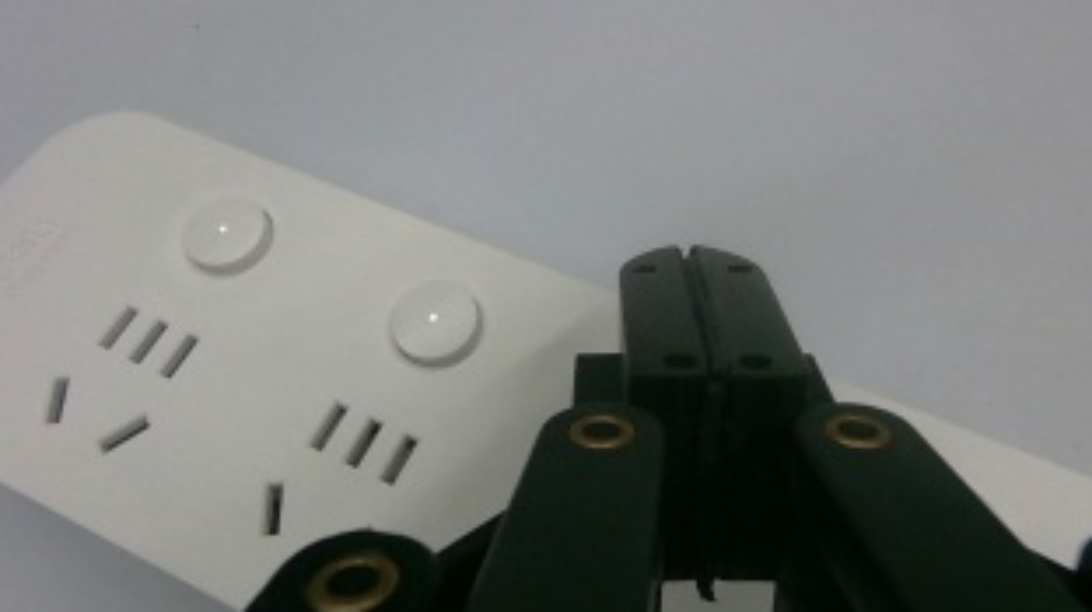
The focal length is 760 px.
Input: Would you mind estimating how wide the round button at (435, 316) is?
Output: 14 millimetres.
Input: Measure the straight-line distance from the round button at (435, 316) to the white power strip at (243, 365).
Output: 31 millimetres.
Input: How far does the white power strip at (243, 365) lie from the point of view of this shot?
Output: 120 millimetres.
